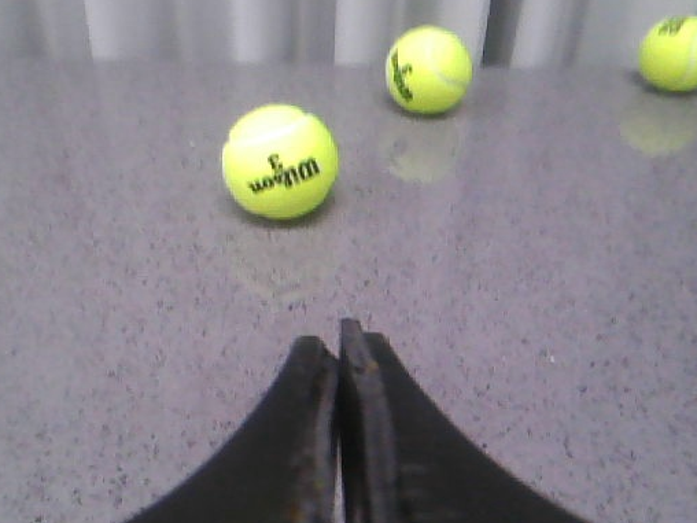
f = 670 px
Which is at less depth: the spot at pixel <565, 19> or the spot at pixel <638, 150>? The spot at pixel <638, 150> is nearer.
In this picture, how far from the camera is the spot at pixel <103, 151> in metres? The depth is 0.472 m.
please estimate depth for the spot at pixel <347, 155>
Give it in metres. That's 0.479 m.
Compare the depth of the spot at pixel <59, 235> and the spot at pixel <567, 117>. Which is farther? The more distant is the spot at pixel <567, 117>.
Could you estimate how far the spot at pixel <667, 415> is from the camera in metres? The camera is 0.292 m from the spot at pixel <667, 415>.
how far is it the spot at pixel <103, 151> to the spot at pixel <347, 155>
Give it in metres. I'd say 0.173 m.
